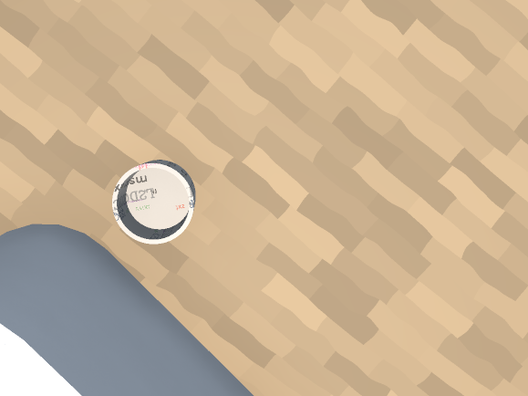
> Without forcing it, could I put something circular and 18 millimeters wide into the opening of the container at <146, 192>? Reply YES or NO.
YES
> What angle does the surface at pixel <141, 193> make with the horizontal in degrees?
0
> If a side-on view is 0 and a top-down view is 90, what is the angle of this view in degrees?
82
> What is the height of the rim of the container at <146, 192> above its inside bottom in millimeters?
23
